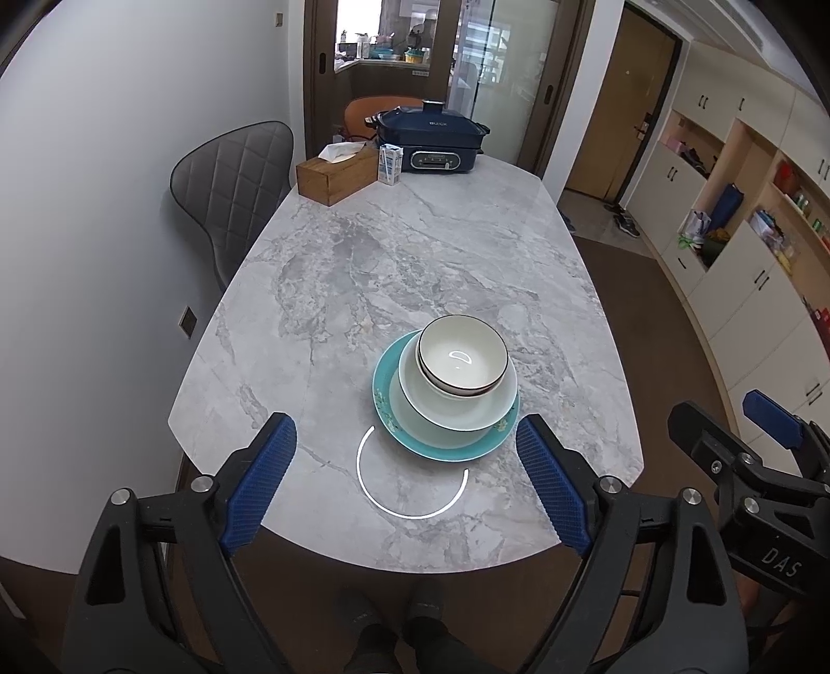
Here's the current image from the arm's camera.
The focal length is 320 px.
### how wide is the white bowl at (459, 354), more than 7 centimetres?
A. No
B. Yes
B.

### What's the depth of the white plate at (454, 412) in this frame?
A. 77.1 centimetres
B. 37.4 centimetres
C. 18.1 centimetres
D. 158.8 centimetres
B.

### In three-dimensional space, how far apart are the white plate at (454, 412) and the white bowl at (459, 354)?
A. 2.2 centimetres
B. 4.1 centimetres
C. 13.9 centimetres
D. 7.5 centimetres
D.

